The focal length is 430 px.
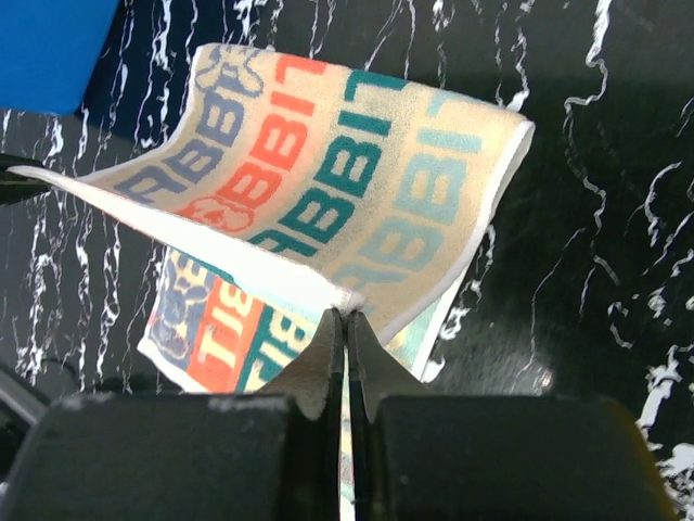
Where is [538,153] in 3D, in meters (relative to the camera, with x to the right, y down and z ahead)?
(0.103, -0.061, 0.232)

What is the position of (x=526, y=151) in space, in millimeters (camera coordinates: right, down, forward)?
(94, -61, 227)

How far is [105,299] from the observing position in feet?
1.407

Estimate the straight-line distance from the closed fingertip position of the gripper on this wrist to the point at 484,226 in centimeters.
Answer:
11.2

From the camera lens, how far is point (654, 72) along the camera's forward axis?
20.6cm

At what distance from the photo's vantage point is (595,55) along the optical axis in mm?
218

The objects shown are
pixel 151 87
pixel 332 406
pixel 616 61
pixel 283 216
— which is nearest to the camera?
pixel 332 406

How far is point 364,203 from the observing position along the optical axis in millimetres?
268

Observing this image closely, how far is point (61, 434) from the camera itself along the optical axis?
0.107 feet

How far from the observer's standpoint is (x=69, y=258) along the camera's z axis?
46.1 centimetres

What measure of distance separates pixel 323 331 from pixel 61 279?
18.53 inches

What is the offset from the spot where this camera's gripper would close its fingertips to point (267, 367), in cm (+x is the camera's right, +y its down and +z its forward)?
(-6.1, 5.7, 16.9)

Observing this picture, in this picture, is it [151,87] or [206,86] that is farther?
[151,87]

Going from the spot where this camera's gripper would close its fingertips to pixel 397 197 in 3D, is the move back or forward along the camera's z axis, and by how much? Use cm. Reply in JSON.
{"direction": "forward", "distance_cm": 10.8}

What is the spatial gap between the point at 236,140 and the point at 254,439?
308 millimetres

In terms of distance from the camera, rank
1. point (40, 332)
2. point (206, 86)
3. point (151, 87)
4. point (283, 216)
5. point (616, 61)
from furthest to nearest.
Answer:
point (40, 332) → point (151, 87) → point (206, 86) → point (283, 216) → point (616, 61)

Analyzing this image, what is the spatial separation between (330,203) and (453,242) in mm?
88

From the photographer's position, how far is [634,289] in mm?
211

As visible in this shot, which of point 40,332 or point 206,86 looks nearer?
point 206,86

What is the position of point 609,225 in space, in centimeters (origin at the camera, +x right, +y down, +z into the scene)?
(13.3, -2.0, 21.6)

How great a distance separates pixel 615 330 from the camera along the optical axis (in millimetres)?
215

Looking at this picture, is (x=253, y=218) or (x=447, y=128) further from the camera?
(x=253, y=218)

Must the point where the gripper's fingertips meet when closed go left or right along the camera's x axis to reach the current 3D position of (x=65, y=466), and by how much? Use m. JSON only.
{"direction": "left", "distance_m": 0.019}

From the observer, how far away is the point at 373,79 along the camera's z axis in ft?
0.860

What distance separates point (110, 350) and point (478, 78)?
1.357 ft

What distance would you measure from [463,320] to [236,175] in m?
0.185

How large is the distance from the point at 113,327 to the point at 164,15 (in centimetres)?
30.0
